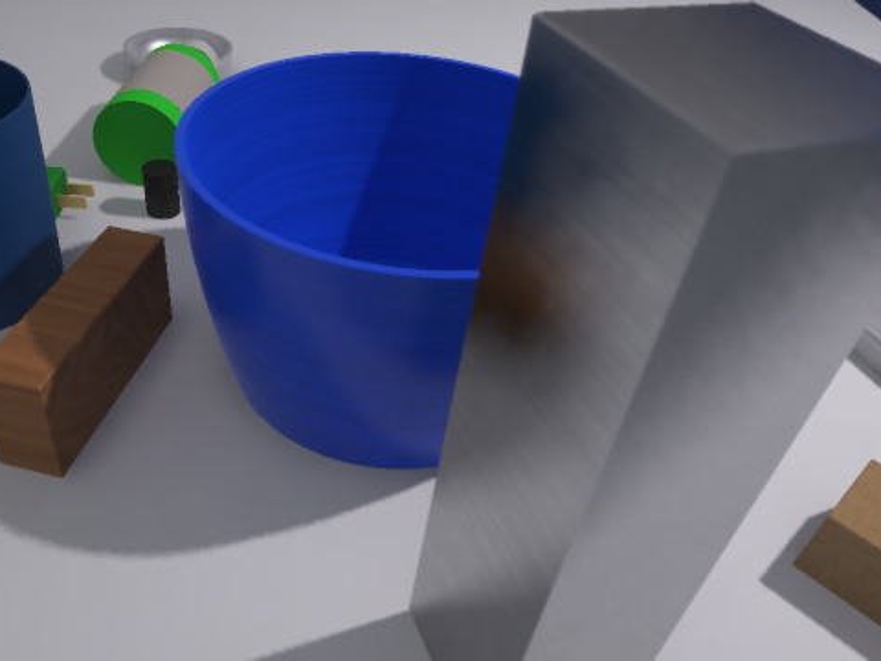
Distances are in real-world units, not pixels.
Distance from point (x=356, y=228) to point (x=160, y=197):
4 inches
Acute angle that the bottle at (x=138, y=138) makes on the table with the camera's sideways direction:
89 deg
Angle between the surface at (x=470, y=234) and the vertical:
13 deg
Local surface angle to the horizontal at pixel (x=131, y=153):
90 deg
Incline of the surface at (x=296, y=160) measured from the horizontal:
81 deg
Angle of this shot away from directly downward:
51 deg
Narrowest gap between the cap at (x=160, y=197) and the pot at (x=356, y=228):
3 inches
